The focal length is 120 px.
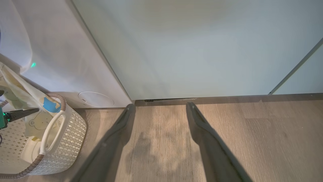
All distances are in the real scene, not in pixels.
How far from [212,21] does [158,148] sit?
0.360 meters

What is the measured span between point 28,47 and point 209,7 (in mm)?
341

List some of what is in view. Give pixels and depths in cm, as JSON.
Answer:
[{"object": "washing machine", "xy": [62, 58], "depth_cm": 25.2}]

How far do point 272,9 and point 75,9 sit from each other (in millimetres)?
287

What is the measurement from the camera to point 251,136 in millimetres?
377

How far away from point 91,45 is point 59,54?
0.267ft

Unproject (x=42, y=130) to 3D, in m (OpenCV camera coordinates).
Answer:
(-0.394, 0.128, 0.389)

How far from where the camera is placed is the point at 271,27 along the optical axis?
0.618 ft

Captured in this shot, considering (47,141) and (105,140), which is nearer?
(105,140)

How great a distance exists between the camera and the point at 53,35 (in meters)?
0.208

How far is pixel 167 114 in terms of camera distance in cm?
44.4

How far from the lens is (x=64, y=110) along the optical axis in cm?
33.1

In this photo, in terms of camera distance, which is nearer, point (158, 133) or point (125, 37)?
point (125, 37)

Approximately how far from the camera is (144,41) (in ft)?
0.711

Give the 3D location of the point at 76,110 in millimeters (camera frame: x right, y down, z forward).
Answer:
(-341, 77, 489)

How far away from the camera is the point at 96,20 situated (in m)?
0.185

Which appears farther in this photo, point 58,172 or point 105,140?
point 58,172

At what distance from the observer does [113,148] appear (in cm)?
6.8
